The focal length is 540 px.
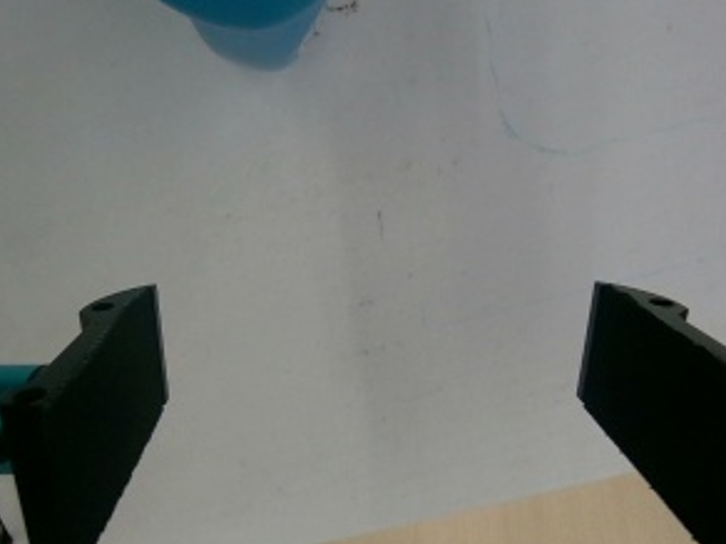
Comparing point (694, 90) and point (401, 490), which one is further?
point (401, 490)

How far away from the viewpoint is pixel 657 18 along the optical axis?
25.2 cm

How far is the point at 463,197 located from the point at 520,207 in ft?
0.095

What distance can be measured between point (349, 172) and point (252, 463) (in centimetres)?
16.4

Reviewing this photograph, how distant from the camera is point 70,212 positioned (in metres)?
0.239

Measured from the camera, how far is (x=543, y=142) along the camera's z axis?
26.1 centimetres

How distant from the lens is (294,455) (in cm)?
29.1

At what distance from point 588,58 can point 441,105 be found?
2.71 inches

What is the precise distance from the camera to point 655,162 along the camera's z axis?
0.272 metres

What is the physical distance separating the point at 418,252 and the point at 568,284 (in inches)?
3.15

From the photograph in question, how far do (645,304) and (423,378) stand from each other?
20.3 cm

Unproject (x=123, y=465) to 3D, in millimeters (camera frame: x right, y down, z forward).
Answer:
(-38, 31, 82)

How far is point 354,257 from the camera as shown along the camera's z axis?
0.264 m

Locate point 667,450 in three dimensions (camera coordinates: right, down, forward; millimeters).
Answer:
(46, 27, 85)

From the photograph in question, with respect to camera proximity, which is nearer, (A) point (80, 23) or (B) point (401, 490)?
(A) point (80, 23)

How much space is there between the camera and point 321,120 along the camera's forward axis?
0.244 meters

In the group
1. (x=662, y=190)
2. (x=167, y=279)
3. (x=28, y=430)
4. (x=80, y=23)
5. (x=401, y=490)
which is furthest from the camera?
(x=401, y=490)

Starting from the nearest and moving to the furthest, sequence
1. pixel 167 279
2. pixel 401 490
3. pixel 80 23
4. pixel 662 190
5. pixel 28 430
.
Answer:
pixel 28 430 < pixel 80 23 < pixel 167 279 < pixel 662 190 < pixel 401 490

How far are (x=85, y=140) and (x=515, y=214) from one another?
0.667 ft

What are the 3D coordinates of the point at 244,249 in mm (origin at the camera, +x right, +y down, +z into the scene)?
(-57, -11, 255)

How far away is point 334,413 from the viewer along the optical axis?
28.7cm

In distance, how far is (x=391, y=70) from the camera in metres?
0.242

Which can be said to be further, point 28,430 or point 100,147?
point 100,147
